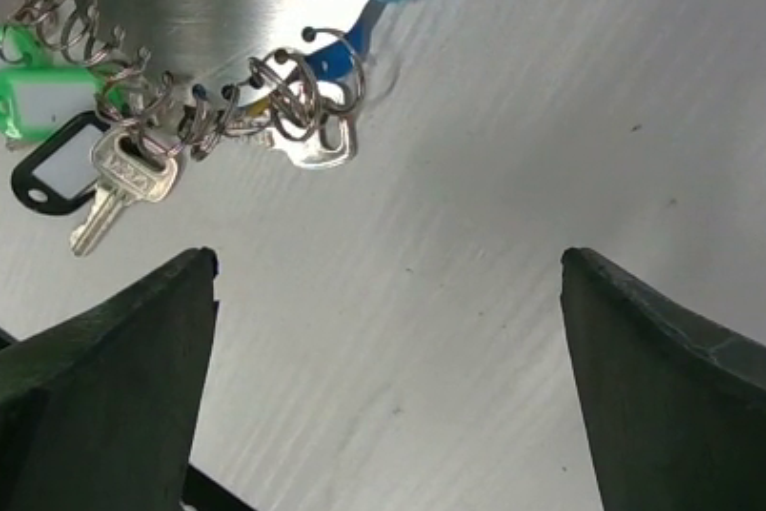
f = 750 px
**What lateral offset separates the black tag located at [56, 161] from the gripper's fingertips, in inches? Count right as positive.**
-4.0

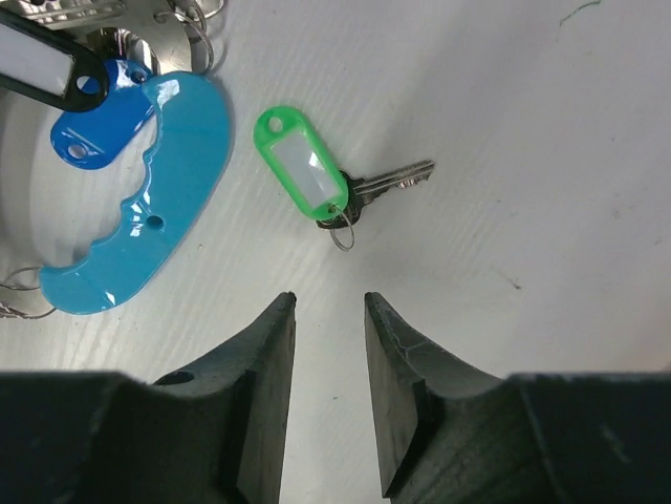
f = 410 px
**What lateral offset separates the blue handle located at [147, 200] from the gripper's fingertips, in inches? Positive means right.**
-2.8

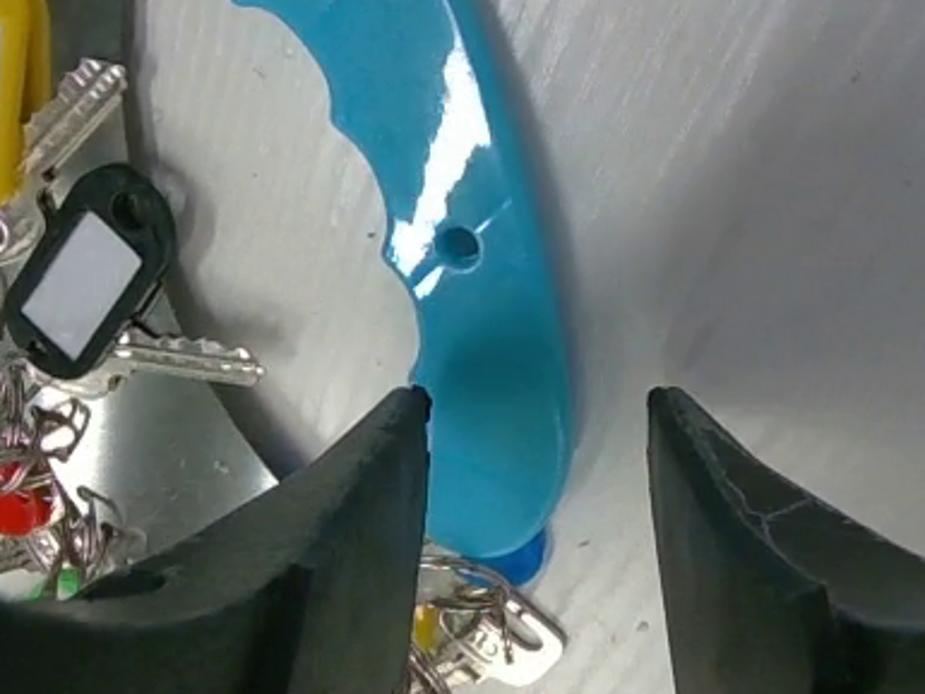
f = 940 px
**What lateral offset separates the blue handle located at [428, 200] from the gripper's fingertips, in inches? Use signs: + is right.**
-0.7

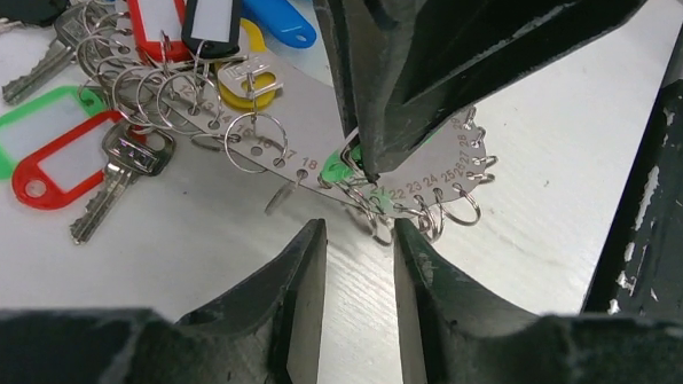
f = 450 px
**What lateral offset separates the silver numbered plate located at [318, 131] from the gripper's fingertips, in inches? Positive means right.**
-0.6

